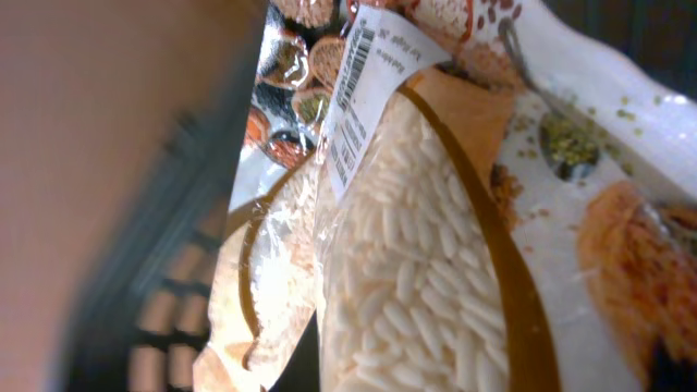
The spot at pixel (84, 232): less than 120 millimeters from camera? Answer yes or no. No
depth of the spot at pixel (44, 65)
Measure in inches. 7.5 inches
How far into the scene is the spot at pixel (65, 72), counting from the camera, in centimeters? 19.2 centimeters
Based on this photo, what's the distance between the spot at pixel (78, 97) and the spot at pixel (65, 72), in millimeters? 14 millimeters
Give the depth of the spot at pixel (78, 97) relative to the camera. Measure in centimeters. 19.7 centimeters
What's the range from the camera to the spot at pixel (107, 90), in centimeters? 19.7 centimeters
